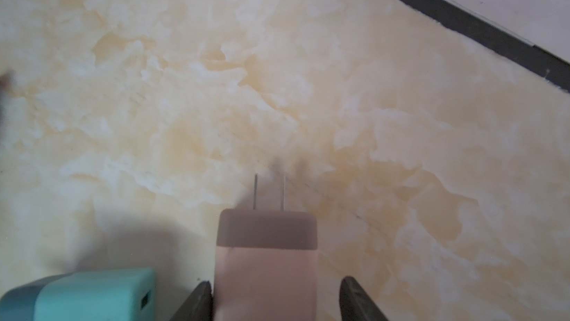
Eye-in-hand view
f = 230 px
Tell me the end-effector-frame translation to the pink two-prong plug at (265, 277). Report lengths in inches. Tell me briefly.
0.1 in left, 0.2 in up and 0.1 in forward in the gripper frame.

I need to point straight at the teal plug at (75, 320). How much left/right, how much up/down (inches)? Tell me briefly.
Shift it 2.9 in left and 0.1 in down.

